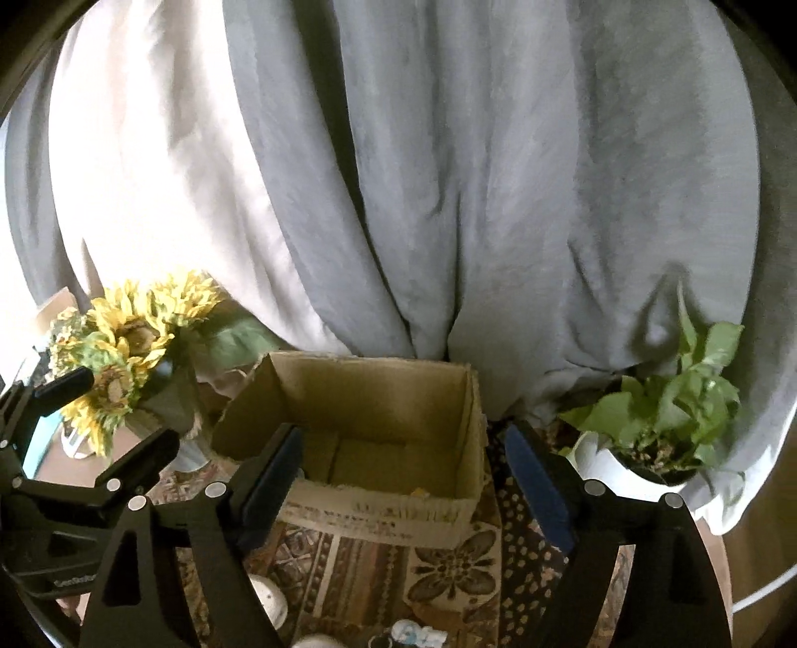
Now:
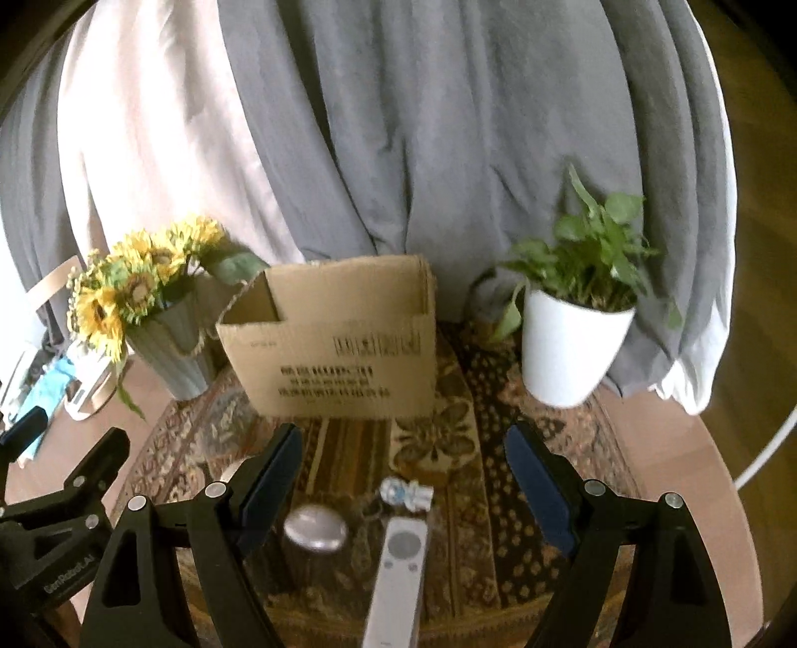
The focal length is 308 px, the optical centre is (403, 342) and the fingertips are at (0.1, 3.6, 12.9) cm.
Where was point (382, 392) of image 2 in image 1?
[404, 535]
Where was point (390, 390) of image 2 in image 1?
[414, 535]
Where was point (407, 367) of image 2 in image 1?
[437, 528]
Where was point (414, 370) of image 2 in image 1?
[444, 529]
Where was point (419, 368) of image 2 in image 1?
[451, 529]
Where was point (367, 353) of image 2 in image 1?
[391, 515]
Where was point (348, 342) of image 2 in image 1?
[369, 507]
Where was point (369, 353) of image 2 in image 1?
[393, 515]
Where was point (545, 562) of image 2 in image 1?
out of view
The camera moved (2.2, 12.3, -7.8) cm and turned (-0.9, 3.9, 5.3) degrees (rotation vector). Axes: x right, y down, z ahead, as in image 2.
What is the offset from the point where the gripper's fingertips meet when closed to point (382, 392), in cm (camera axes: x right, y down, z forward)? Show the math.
Same point in image 1: (404, 535)
Lens distortion: too large to triangulate
Estimated depth ≈ 32.7 cm
Right of the camera = (x - centre x) · depth / focal length = (382 - 403) · 32.7 / 308 = -2.2 cm
Down from the camera = (y - centre y) · depth / focal length = (392 - 342) · 32.7 / 308 = 5.3 cm
Offset = (right, down, depth) - fingertips = (-2.2, 5.3, 32.7) - (0.1, 3.6, 12.9) = (-2.3, 1.7, 19.8) cm
Would the fingertips close on that exact spot? no
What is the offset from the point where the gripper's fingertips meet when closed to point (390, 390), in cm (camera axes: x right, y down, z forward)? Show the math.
Same point in image 1: (414, 535)
Lens distortion: too large to triangulate
Estimated depth ≈ 32.4 cm
Right of the camera = (x - centre x) · depth / focal length = (390 - 403) · 32.4 / 308 = -1.4 cm
Down from the camera = (y - centre y) · depth / focal length = (390 - 342) · 32.4 / 308 = 5.0 cm
Offset = (right, down, depth) - fingertips = (-1.4, 5.0, 32.4) - (0.1, 3.6, 12.9) = (-1.5, 1.4, 19.5) cm
Would the fingertips close on that exact spot? no
